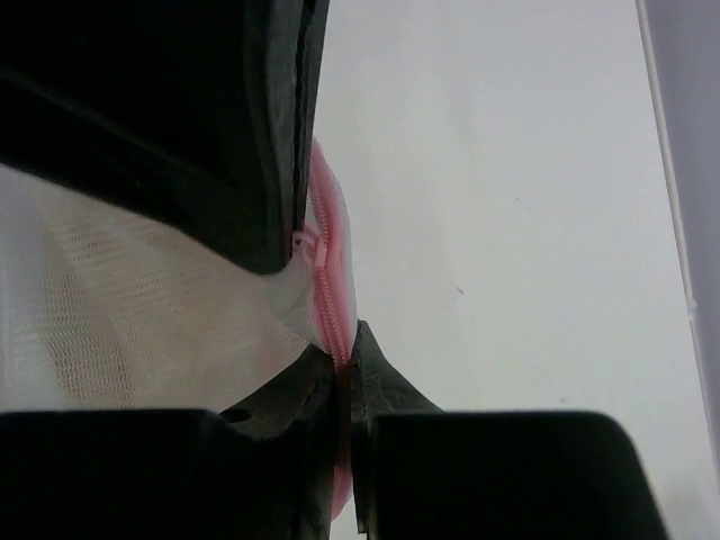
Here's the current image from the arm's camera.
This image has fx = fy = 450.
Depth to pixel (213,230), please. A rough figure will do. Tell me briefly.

The camera's distance to pixel (213,230) comes out to 109 mm.

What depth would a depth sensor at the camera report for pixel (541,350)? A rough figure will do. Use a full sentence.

From the viewpoint of this photo, pixel (541,350) is 383 mm away.

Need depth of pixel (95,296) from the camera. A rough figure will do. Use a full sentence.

From the viewpoint of this photo, pixel (95,296) is 258 mm away.

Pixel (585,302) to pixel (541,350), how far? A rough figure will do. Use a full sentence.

In the real scene, pixel (585,302) and pixel (541,350) are separated by 68 mm, point to point.

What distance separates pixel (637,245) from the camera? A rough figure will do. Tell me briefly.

The camera's distance to pixel (637,245) comes out to 438 mm.

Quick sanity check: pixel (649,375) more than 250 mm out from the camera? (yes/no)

Yes.

